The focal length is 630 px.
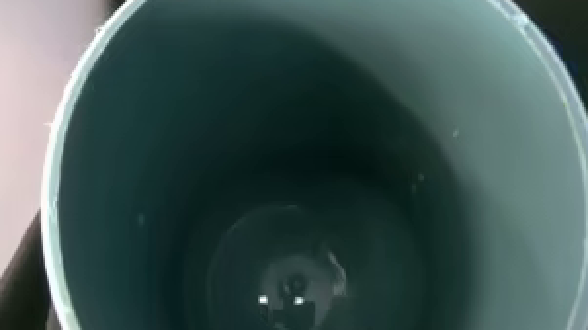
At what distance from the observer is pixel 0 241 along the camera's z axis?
1.430 ft

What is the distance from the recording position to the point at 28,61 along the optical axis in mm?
480

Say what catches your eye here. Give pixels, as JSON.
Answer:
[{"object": "teal-green cup", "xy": [321, 209]}]

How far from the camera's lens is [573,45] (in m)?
0.28

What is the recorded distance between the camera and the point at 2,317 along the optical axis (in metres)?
0.09

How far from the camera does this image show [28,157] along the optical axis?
46.4cm

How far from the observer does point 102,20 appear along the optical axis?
0.53 meters

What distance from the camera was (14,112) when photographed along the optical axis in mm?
465
